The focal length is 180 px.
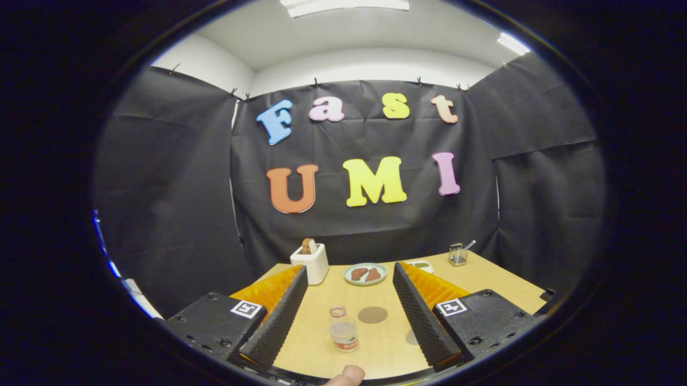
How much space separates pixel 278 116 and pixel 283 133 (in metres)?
0.188

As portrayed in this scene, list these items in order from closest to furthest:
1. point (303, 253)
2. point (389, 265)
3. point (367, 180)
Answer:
point (303, 253) → point (389, 265) → point (367, 180)

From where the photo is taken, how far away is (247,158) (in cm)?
97.3

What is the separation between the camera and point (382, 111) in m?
1.001

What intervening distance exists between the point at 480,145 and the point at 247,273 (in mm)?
1947

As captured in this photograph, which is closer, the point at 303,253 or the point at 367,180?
the point at 303,253

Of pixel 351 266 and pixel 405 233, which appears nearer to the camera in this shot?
pixel 351 266

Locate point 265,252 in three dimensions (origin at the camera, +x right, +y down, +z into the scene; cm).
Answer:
(-51.8, 37.7, 97.2)

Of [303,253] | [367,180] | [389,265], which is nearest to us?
[303,253]

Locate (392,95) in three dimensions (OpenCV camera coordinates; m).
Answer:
(0.311, -0.849, 1.007)

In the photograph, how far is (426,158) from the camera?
990 mm

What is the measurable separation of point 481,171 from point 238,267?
5.851 ft

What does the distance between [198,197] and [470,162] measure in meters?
1.726

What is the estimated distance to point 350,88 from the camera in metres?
1.011

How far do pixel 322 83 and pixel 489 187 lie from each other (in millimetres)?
1501

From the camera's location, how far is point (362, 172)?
3.232 ft

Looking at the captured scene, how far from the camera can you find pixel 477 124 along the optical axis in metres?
0.985

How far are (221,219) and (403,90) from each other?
157.4 centimetres

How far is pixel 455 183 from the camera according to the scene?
980mm

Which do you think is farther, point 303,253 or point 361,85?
point 361,85

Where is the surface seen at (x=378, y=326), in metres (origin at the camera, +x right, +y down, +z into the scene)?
(0.087, 0.422, 0.373)

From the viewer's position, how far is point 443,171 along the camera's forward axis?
984mm

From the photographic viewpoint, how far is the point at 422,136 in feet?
3.245
